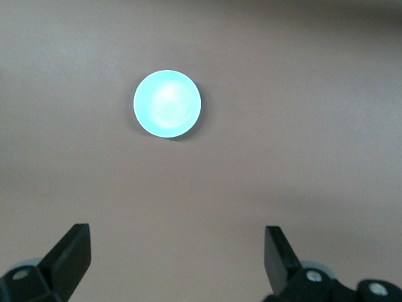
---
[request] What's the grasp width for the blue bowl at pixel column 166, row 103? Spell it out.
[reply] twelve centimetres
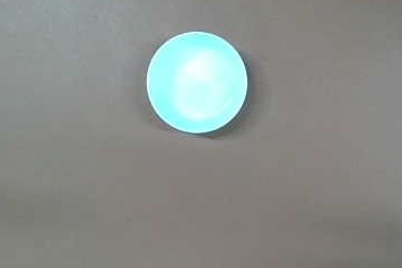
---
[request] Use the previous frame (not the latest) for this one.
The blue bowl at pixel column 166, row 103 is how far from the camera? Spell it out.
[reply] fifty-seven centimetres
